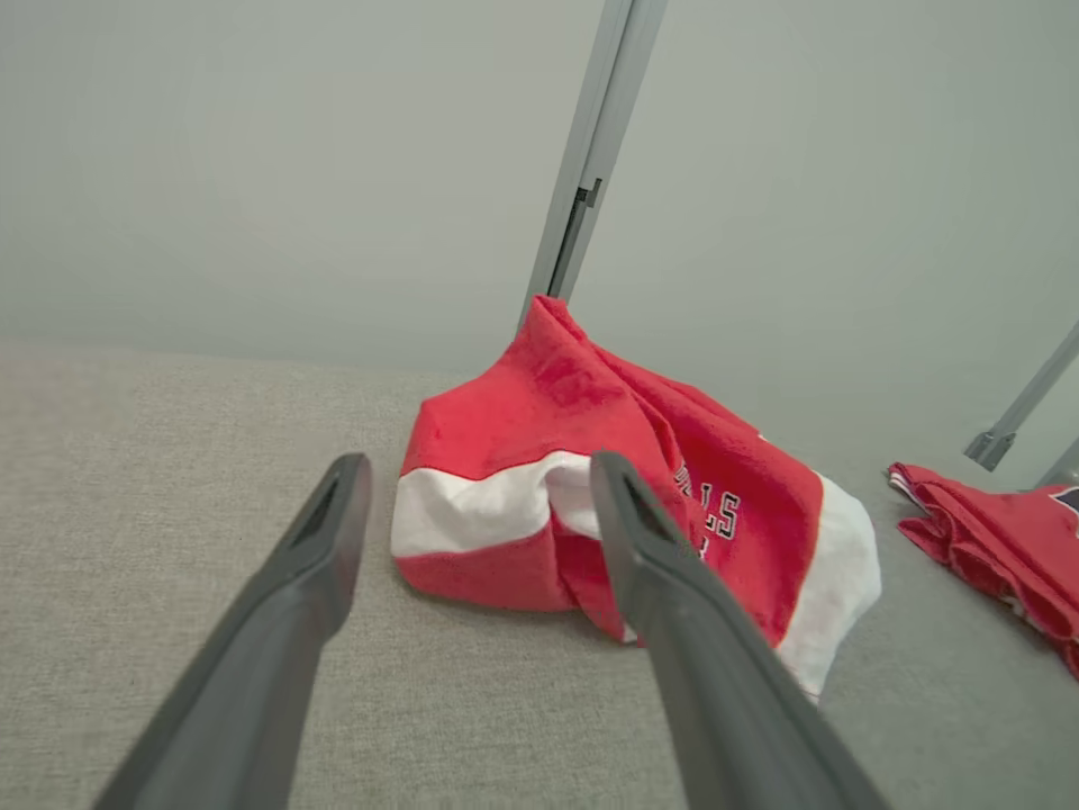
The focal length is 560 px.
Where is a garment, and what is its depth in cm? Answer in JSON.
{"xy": [496, 524], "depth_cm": 21.5}
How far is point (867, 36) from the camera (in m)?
0.64
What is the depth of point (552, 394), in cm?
27.4
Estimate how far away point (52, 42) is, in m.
0.48
